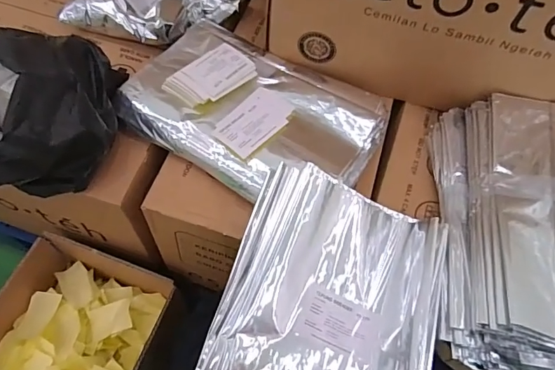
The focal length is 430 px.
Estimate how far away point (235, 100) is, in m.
0.53
